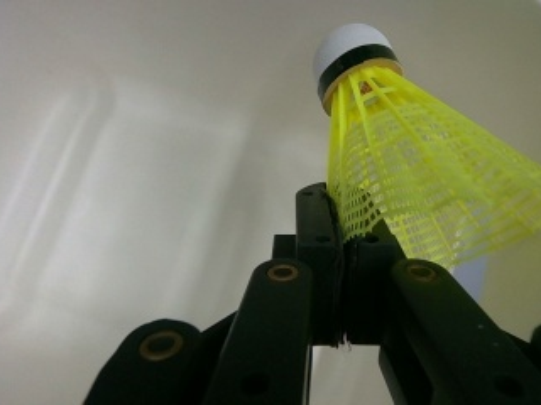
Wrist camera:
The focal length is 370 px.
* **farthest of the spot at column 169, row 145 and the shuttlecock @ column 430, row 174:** spot at column 169, row 145
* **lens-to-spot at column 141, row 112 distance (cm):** 25
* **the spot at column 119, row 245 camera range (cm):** 23
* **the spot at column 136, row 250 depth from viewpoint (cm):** 23
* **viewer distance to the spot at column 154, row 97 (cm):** 25
